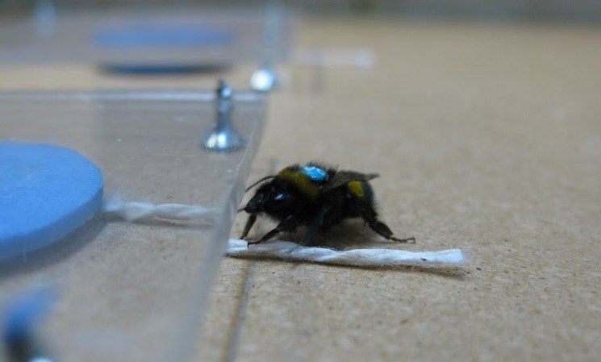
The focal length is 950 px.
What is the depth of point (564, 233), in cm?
10.2
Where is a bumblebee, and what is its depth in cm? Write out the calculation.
Position in the image: (314, 201)
Opposite edges: (248, 202), (414, 238)
Size in pixels = √((414 - 248)² + (238 - 202)²) = 170 px
Real size ≈ 1.7 cm
Depth = focal length × real size / size in pixels = 950 × 1.7 / 170 = 9.5 cm
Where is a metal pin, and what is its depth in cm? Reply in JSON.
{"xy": [223, 123], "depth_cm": 10.4}
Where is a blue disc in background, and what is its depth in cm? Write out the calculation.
Position in the image: (160, 36)
Opposite edges: (93, 36), (232, 36)
Size in pixels = 232 - 93 = 139 px
Real size ≈ 3.0 cm
Depth = focal length × real size / size in pixels = 950 × 3.0 / 139 = 20.5 cm
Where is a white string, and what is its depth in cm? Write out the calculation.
Position in the image: (283, 247)
Opposite edges: (102, 209), (464, 260)
Size in pixels = √((464 - 102)² + (260 - 209)²) = 366 px
Real size ≈ 3.5 cm
Depth = focal length × real size / size in pixels = 950 × 3.5 / 366 = 9.1 cm
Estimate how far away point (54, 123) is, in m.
0.113
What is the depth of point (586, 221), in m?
0.106
